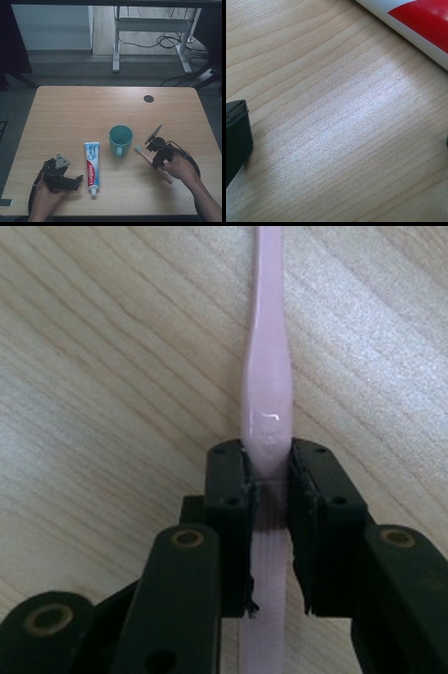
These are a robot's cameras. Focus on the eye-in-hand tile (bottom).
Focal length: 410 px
Comparing the wooden table at <6, 367> with the toothbrush at <262, 367>, the nearer to the camera is the toothbrush.
The distance from the toothbrush at <262, 367> to the wooden table at <6, 367> is 7.4 centimetres.
Between the spot at <128, 540> and the spot at <398, 247>, the object deeper in the scene is the spot at <128, 540>.
The distance separating the spot at <128, 540> and the spot at <4, 281> is roughly 8.0 centimetres.
